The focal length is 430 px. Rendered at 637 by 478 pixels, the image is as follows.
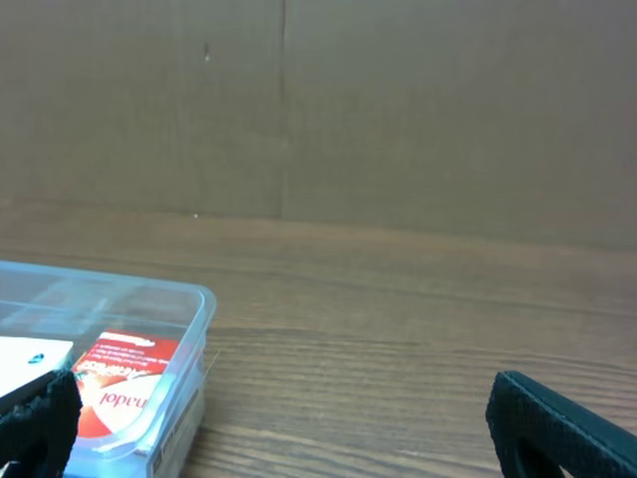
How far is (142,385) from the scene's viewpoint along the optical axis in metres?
0.25

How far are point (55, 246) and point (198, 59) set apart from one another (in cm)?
30.9

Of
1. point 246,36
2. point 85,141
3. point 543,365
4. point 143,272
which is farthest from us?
point 85,141

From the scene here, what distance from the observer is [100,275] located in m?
0.29

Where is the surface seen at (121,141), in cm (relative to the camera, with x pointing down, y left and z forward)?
(-14.3, 28.8, 60.2)

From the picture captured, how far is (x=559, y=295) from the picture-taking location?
0.50m

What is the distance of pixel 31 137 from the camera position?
60.9 cm

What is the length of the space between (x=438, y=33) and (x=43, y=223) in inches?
23.08

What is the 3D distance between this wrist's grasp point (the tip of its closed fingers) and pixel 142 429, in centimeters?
13.4

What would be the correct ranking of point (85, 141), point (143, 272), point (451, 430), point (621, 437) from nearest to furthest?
1. point (621, 437)
2. point (451, 430)
3. point (143, 272)
4. point (85, 141)

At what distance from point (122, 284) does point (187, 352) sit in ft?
0.30

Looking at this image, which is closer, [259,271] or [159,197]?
[259,271]

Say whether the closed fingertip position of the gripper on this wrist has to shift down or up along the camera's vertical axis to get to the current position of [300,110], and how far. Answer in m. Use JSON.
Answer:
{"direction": "up", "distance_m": 0.204}

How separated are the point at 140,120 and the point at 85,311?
0.37 m

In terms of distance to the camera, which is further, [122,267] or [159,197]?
[159,197]

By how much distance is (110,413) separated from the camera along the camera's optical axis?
0.23 meters

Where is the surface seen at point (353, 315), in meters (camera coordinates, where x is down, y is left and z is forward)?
(0.077, -0.034, 0.441)

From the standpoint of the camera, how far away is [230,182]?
0.62 meters

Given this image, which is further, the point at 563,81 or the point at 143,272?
the point at 563,81

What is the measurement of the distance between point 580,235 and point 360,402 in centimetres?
44.3

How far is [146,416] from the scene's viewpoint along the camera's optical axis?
0.20 meters

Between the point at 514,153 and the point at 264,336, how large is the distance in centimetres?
40.0

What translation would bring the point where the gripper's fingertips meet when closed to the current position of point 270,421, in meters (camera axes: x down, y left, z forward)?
(0.099, 0.027, 0.219)

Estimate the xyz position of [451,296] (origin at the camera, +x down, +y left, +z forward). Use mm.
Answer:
(63, -144, 484)

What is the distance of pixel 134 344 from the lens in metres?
0.28

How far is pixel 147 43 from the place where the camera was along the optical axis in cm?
54.2

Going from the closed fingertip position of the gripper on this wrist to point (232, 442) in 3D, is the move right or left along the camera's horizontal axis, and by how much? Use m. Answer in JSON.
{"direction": "left", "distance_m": 0.050}
